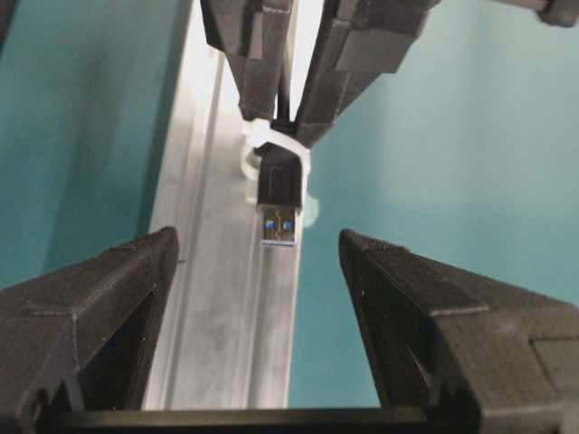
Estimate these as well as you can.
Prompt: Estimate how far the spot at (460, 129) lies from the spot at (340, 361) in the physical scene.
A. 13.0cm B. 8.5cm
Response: A

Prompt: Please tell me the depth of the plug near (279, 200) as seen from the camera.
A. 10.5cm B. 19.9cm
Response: B

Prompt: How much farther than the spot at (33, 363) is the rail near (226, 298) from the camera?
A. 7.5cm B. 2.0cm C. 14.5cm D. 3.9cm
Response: C

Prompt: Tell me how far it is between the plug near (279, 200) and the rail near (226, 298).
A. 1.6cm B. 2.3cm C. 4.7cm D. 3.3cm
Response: C

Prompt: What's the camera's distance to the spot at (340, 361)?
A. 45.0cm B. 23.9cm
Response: B

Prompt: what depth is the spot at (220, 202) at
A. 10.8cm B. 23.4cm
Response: B

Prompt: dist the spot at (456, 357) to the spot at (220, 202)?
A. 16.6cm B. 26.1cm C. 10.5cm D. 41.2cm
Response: A

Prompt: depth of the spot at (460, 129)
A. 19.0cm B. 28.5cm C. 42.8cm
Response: B

